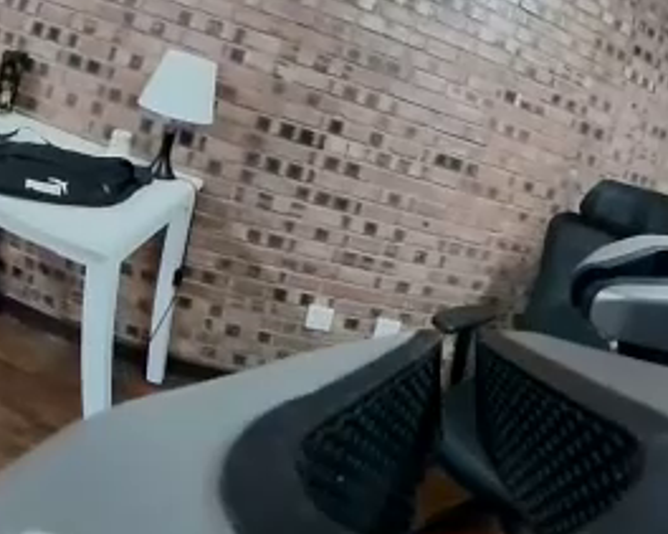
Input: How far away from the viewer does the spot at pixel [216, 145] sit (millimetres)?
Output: 1208 millimetres
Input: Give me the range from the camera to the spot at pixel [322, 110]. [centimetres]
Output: 117.0 centimetres
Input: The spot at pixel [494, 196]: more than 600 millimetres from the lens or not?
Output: yes
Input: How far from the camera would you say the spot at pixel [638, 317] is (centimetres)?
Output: 14.7 centimetres
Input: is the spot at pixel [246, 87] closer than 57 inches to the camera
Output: yes
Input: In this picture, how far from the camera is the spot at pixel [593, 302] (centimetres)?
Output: 15.8 centimetres
